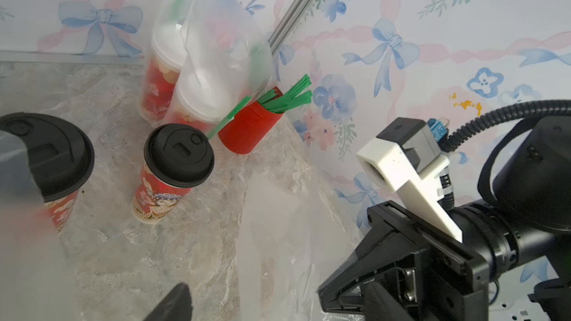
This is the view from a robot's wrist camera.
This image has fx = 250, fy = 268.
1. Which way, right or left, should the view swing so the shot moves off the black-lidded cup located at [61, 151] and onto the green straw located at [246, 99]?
right
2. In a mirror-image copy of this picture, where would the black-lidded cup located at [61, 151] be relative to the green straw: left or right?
right
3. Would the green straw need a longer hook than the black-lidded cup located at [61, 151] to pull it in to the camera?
yes
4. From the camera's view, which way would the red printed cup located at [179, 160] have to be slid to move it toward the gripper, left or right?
right
